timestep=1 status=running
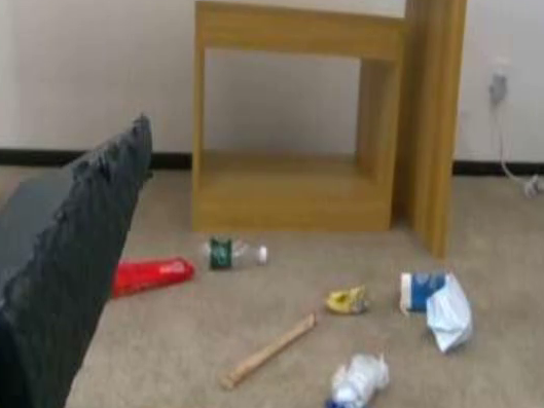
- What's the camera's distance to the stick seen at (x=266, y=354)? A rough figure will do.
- 94 cm
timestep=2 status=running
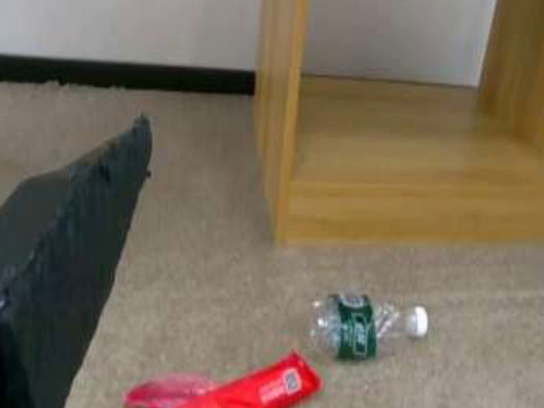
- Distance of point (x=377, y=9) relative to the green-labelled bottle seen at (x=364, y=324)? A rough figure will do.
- 73 cm
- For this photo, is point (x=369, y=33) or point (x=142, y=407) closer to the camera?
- point (x=142, y=407)
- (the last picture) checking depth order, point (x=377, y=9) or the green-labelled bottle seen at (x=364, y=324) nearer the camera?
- the green-labelled bottle seen at (x=364, y=324)
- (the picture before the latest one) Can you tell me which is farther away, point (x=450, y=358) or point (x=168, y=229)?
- point (x=168, y=229)
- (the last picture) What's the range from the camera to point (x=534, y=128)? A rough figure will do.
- 98 cm
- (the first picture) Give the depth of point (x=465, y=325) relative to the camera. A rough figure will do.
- 96 cm
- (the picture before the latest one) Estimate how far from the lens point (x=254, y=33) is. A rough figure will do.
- 131 cm
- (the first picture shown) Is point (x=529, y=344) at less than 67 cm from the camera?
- no
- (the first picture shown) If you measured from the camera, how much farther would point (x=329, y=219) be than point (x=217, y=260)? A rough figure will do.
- 22 cm
